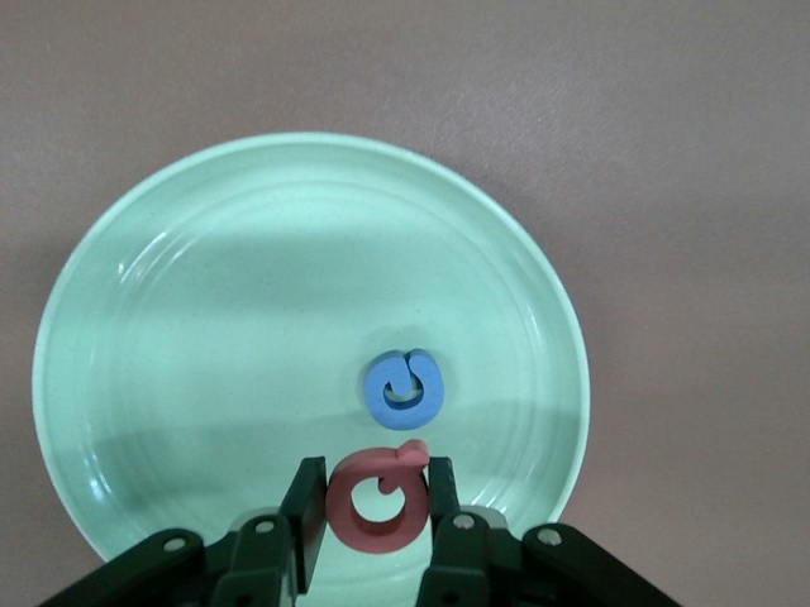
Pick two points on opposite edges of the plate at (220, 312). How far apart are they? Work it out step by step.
True size ≈ 18.5 cm
Edge pixels: (36, 355), (577, 324)
Size in pixels = sqrt((577 - 36)^2 + (355 - 324)^2) = 542 px
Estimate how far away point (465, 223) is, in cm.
17.4
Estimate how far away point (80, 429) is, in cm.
17.9
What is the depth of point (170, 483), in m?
0.198
